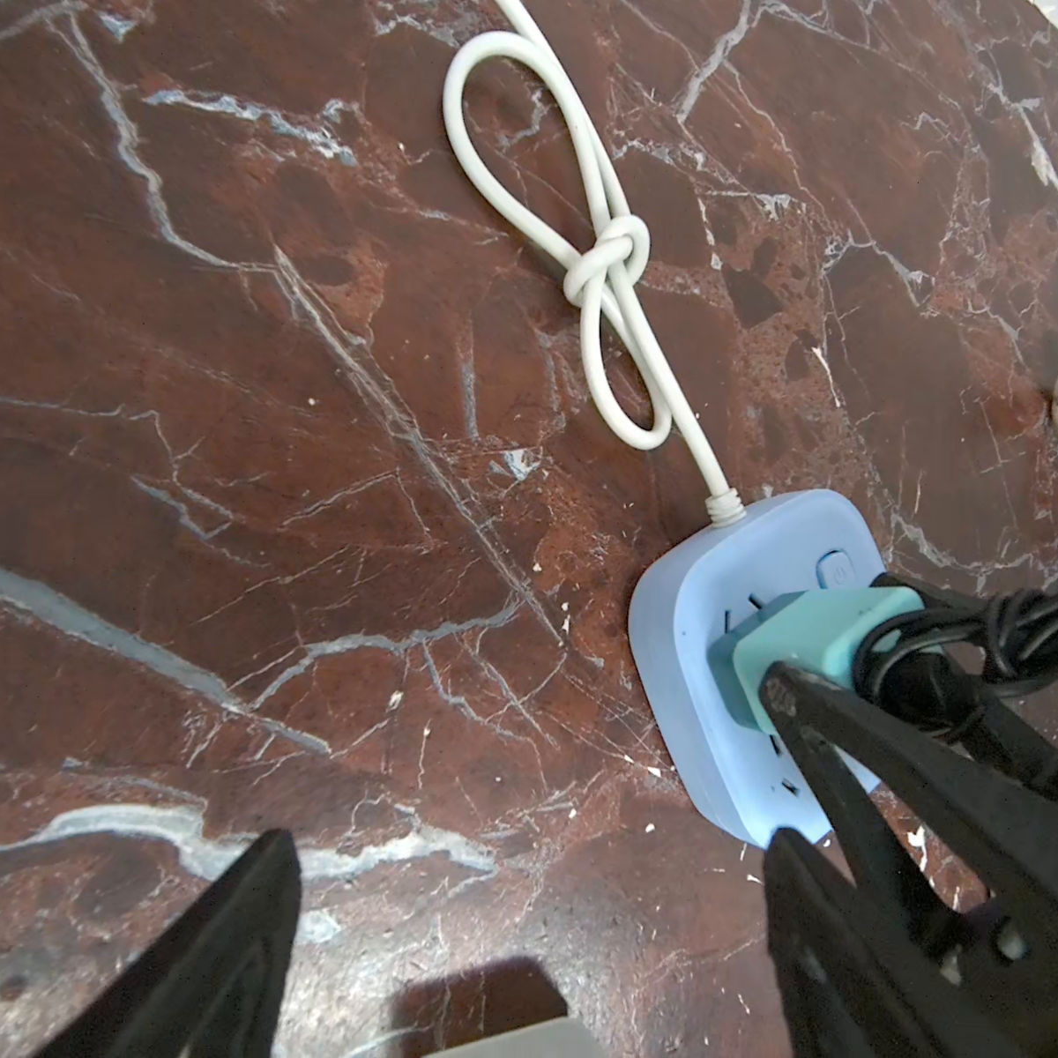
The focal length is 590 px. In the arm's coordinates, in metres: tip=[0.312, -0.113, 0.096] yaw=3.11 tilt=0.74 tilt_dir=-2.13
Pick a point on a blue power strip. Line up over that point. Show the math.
Blue power strip: pixel (676, 624)
Where the gripper would land: (406, 757)
Error right in the image ≈ 0.075 m
Error up in the image ≈ 0.035 m
Image right, in the arm's axes = (cos(yaw), sin(yaw)) = (cos(3.11), sin(3.11)) = (-1.000, 0.032)
Image up, in the arm's axes = (-sin(yaw), cos(yaw)) = (-0.032, -1.000)
Move = error right · image right + error up · image up = 0.075 · (-1.000, 0.032) + 0.035 · (-0.032, -1.000) = (-0.076, -0.033) m
New position = tip + move = (0.312, -0.113) + (-0.076, -0.033) = (0.236, -0.146) m
Distance to move = √((-0.076)² + (-0.033)²) = 0.083 m
Lined up before moving (within 0.02 m)? 0.083 ≥ 0.02, so no
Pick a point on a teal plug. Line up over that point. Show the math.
Teal plug: pixel (803, 624)
Where the gripper would land: (406, 757)
Error right in the image ≈ 0.092 m
Error up in the image ≈ 0.035 m
Image right, in the arm's axes = (cos(yaw), sin(yaw)) = (cos(3.11), sin(3.11)) = (-1.000, 0.032)
Image up, in the arm's axes = (-sin(yaw), cos(yaw)) = (-0.032, -1.000)
Move = error right · image right + error up · image up = 0.092 · (-1.000, 0.032) + 0.035 · (-0.032, -1.000) = (-0.093, -0.032) m
New position = tip + move = (0.312, -0.113) + (-0.093, -0.032) = (0.219, -0.145) m
Distance to move = √((-0.093)² + (-0.032)²) = 0.098 m
Lined up before moving (within 0.02 m)? 0.098 ≥ 0.02, so no
